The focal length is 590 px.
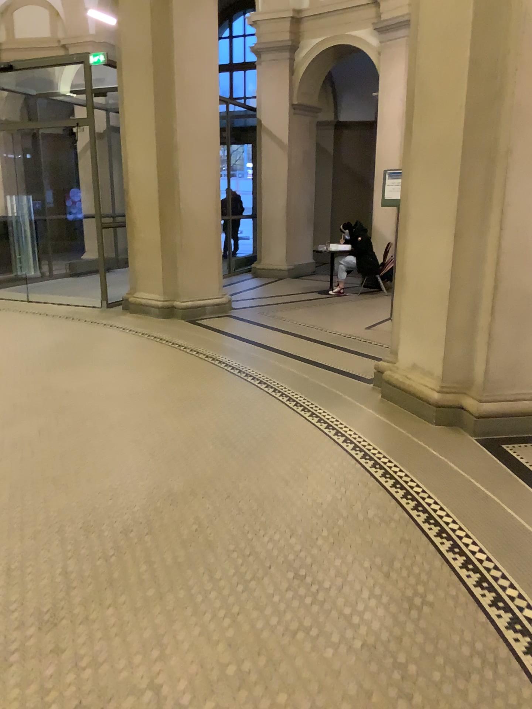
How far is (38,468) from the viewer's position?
3.35 metres

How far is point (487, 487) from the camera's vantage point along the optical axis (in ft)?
10.3

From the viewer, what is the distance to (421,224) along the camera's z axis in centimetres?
417

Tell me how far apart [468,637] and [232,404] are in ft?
8.41

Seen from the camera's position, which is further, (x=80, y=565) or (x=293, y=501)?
(x=293, y=501)

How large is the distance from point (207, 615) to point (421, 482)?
1.50m

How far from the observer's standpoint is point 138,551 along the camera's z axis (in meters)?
2.58

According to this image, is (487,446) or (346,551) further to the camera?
(487,446)

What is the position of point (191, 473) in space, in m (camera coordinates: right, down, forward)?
(-0.42, 0.72, 3.32)

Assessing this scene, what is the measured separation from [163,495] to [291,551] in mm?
817

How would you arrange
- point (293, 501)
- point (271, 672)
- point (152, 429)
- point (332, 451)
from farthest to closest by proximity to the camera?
point (152, 429) > point (332, 451) > point (293, 501) > point (271, 672)

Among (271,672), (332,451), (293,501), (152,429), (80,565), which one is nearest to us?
(271,672)

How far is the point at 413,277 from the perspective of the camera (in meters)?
4.33

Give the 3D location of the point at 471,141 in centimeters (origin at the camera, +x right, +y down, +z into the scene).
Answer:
(128, -127, 364)

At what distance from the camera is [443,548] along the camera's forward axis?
2.59 meters

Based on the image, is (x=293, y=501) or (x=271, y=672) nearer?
(x=271, y=672)

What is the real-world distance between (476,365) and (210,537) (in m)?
2.16

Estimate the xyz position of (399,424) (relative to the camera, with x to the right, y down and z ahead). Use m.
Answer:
(0.92, 0.53, 4.03)

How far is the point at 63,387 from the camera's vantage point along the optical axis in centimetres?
468

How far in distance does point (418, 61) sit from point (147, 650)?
3.85 metres

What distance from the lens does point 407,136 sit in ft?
14.2

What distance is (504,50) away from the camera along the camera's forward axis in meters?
3.42

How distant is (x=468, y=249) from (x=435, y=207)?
15.4 inches
